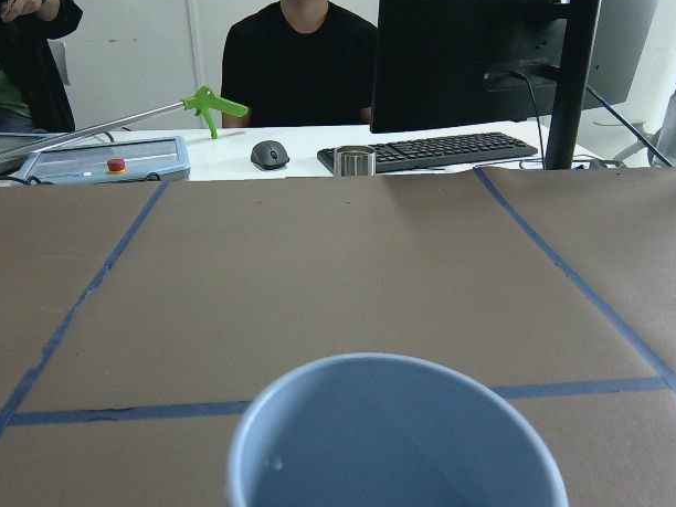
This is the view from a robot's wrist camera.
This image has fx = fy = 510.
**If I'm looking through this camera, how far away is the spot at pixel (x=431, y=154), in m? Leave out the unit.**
1.029

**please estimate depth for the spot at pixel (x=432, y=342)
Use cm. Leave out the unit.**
35.2

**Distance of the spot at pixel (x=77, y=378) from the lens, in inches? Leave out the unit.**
12.6

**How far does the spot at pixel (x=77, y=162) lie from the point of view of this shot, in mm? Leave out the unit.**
951

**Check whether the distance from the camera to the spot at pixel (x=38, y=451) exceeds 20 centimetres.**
Yes.

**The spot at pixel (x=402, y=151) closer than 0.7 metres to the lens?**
No.

